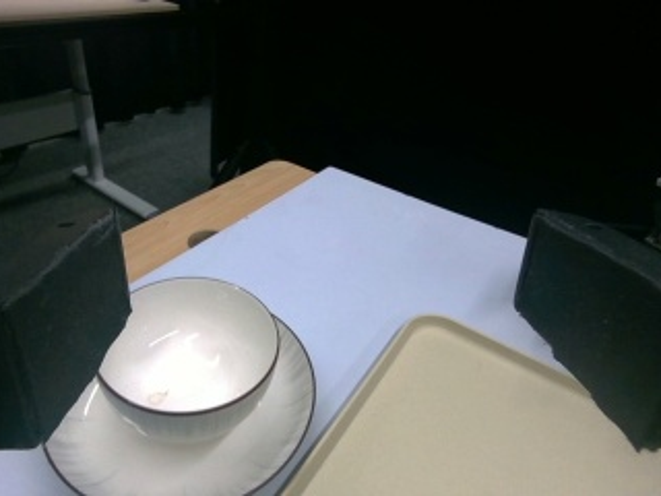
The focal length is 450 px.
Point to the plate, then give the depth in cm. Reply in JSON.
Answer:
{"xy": [269, 435], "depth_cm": 29.4}

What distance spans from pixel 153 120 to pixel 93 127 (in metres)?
0.932

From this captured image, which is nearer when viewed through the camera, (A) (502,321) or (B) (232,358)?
(B) (232,358)

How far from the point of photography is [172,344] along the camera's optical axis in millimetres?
314

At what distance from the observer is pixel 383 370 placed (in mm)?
364

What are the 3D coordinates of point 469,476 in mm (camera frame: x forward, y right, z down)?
(307, 93, 153)

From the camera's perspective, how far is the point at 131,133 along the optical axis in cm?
233.8

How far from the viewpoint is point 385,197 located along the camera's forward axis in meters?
0.626

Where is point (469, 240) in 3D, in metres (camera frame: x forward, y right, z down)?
(0.561, 0.168, -0.009)

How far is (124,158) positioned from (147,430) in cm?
210.8

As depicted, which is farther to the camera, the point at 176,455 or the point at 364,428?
the point at 364,428

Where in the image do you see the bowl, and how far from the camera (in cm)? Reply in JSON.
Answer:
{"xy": [189, 358], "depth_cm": 31.6}

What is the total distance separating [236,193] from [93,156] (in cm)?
138.8

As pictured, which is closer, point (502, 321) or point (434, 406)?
point (434, 406)

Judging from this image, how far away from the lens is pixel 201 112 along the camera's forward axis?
2.757 m

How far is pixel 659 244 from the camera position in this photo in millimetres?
400

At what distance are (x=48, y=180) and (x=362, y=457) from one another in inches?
78.17

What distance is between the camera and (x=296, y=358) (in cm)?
33.5

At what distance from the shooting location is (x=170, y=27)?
1249 millimetres
